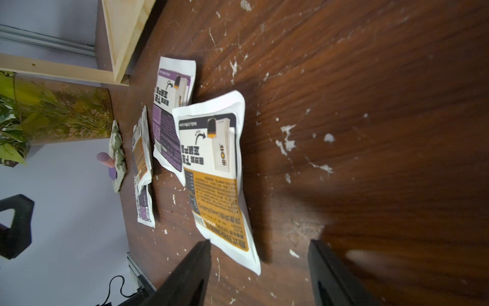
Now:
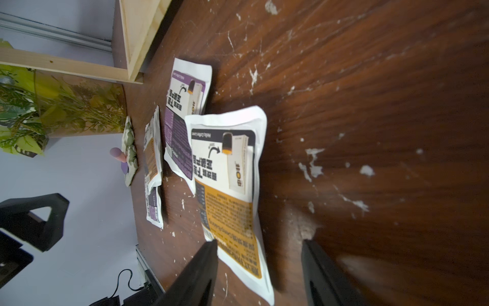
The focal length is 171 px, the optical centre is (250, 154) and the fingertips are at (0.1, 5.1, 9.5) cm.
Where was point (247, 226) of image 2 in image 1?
[232, 201]
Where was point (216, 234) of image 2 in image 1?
[206, 217]
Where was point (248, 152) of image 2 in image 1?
[230, 132]
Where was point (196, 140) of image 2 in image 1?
[184, 130]
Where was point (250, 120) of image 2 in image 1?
[231, 105]
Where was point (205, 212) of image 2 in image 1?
[194, 197]
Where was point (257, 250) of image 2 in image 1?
[243, 223]
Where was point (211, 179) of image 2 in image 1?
[199, 164]
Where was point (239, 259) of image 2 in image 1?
[228, 237]
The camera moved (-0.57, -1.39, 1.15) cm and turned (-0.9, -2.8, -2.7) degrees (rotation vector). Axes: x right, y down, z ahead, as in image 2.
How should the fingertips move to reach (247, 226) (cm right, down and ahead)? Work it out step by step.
Match in image 1: (232, 201)
Lens distortion: small
With the camera's turn undone = (232, 201) rotated by (0.9, 2.8, 2.7) degrees = (238, 197)
Shift in y = 197 - 226 = -29 px
Pixels from centre = 197 - 154 = 43 px
Depth = (focal length * move down - pixels from centre * move ahead) / shift = (171 * (-1.39) - 43 * 1.15) / (-29) = (-237.69 - 49.45) / (-29) = -287.14 / (-29) = 9.9 cm
Right of the camera: about -0.2 cm
Down from the camera: about 3.9 cm
From the fingertips = (right, down, depth) - fingertips = (-0.2, 3.9, 9.9) - (0.1, 5.1, 9.5) = (-0.3, -1.2, 0.4) cm
Between the fingers? maybe
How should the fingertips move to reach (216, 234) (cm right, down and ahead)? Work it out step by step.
Match in image 1: (206, 217)
Lens distortion: small
With the camera's turn undone = (206, 217) rotated by (0.9, 2.8, 2.7) degrees = (212, 211)
Shift in y = 211 - 234 = -23 px
Pixels from centre = 211 - 154 = 57 px
Depth = (focal length * move down - pixels from centre * move ahead) / shift = (171 * (-1.39) - 57 * 1.15) / (-23) = (-237.69 - 65.55) / (-23) = -303.24 / (-23) = 13.2 cm
Right of the camera: about -2.6 cm
Down from the camera: about 5.8 cm
From the fingertips = (right, down, depth) - fingertips = (-2.6, 5.8, 13.2) - (0.1, 5.1, 9.5) = (-2.7, 0.7, 3.7) cm
Between the fingers? no
